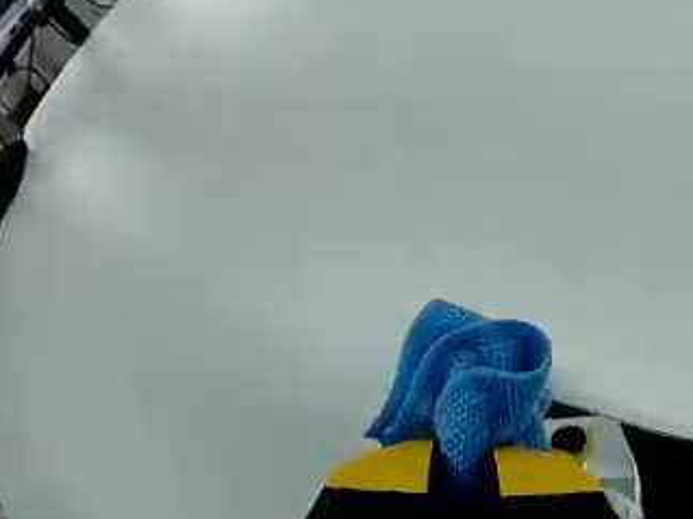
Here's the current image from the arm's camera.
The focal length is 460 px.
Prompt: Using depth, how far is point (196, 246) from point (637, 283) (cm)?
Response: 19.9 cm

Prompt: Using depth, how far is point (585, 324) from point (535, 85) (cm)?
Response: 10.9 cm

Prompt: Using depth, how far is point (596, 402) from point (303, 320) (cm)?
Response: 11.2 cm

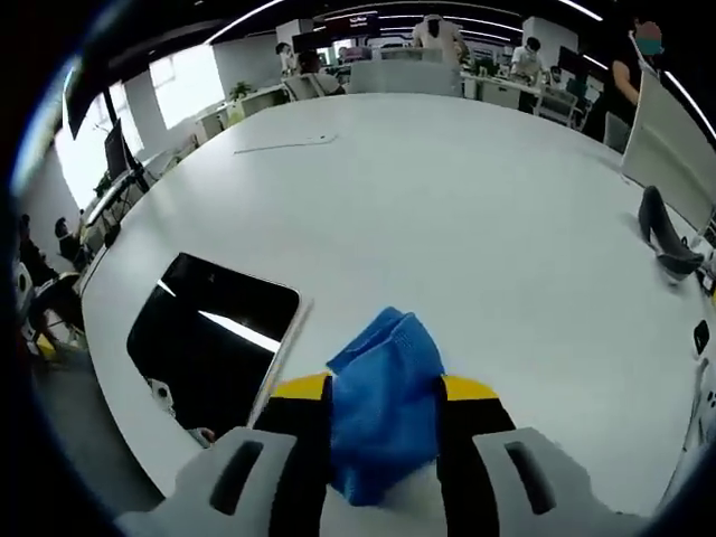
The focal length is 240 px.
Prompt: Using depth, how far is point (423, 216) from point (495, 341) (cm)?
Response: 14.6 cm

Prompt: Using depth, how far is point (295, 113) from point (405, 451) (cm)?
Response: 94.6 cm

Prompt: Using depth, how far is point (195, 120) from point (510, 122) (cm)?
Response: 507.8 cm

